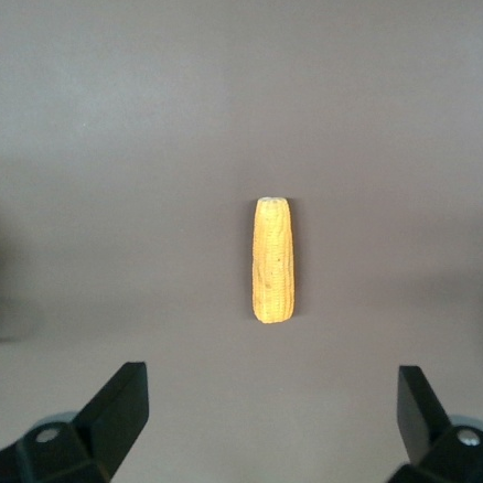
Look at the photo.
**Question:** What would a ruler say the corn is, lengthwise? In m, please. Answer in JSON.
**Answer:** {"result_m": 0.151}

**Question:** Is the breadth of the corn smaller than 0.02 metres? Answer in JSON.
**Answer:** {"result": false}

**Question:** What depth would a depth sensor at the camera report for the corn? In m, please. Answer in JSON.
**Answer:** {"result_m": 0.504}

